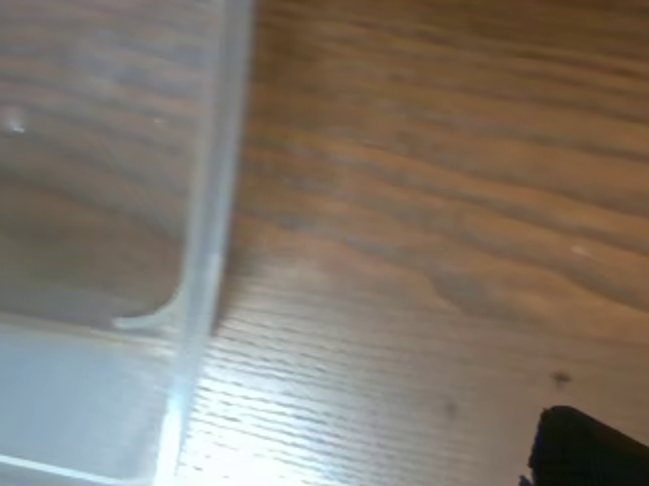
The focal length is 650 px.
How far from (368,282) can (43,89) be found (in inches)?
5.53

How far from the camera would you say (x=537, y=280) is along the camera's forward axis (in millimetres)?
238

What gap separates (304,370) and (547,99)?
0.125 m

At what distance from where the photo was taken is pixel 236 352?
24.4 centimetres

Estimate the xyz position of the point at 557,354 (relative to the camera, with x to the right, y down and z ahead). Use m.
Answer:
(0.079, 0.038, 0.242)

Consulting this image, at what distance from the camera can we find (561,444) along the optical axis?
0.096m

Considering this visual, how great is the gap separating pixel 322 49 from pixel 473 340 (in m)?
0.115

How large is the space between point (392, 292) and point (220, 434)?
0.086 meters

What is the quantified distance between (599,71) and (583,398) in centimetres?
11.1

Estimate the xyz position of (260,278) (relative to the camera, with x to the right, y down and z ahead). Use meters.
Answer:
(-0.024, 0.013, 0.240)

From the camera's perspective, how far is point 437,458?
0.816 ft

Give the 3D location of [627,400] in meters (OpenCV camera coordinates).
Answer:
(0.102, 0.054, 0.244)

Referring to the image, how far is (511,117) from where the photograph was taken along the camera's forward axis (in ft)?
0.756

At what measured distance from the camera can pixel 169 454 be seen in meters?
0.153

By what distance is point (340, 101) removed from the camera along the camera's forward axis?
23.0 centimetres

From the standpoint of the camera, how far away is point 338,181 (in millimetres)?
234

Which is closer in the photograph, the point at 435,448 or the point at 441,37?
the point at 441,37

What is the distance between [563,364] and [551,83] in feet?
0.315

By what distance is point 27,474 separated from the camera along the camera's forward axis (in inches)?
6.26
